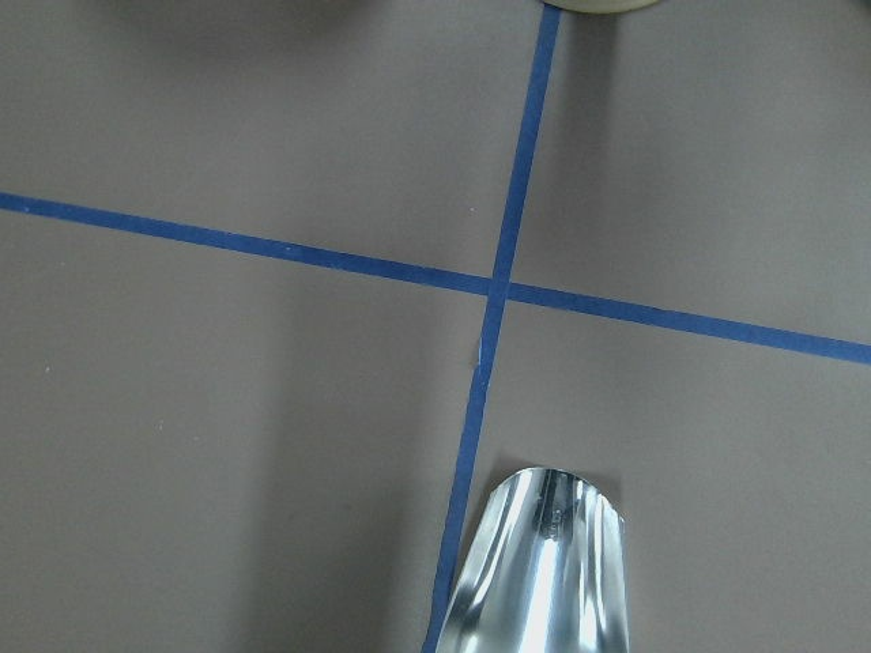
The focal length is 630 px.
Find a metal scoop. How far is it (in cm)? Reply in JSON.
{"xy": [539, 585], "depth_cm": 33.2}
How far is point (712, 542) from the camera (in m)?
0.343
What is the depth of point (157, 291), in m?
0.371
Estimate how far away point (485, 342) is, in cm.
35.3
